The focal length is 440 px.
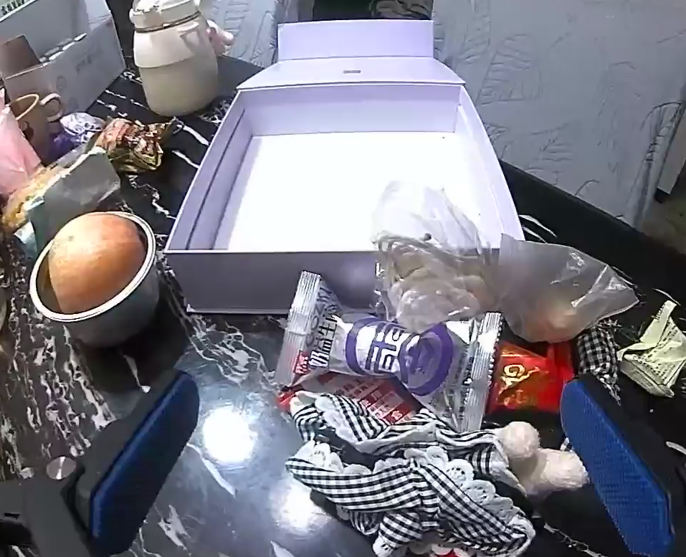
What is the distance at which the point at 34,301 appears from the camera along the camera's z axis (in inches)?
9.28

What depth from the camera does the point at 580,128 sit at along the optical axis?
51.2 cm

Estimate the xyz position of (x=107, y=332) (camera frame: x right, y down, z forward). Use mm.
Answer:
(-153, 37, 256)

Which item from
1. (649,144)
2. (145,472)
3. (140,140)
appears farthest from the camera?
(649,144)

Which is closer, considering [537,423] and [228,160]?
[537,423]

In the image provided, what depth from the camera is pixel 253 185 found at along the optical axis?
380 mm

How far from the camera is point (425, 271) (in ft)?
0.742

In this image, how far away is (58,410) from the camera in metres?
0.248

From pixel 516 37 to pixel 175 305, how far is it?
21.94 inches

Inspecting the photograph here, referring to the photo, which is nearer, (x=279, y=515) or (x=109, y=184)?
(x=279, y=515)

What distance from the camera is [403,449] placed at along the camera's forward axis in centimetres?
17.4

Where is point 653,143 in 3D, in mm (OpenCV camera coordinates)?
(411, -174, 458)

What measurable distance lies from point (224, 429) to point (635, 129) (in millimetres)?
582

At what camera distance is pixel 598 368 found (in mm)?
222

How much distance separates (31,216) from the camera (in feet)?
1.004

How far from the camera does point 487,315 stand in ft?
0.736

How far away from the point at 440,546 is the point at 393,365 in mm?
95

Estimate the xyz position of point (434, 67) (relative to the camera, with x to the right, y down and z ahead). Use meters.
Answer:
(0.103, -0.245, 0.461)

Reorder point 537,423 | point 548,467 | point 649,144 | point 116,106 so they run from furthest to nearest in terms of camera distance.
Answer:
1. point 116,106
2. point 649,144
3. point 537,423
4. point 548,467

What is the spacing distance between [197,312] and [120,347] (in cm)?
6.3

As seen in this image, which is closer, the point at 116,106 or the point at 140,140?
the point at 140,140

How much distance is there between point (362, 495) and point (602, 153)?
0.549 metres

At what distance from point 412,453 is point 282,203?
0.246m
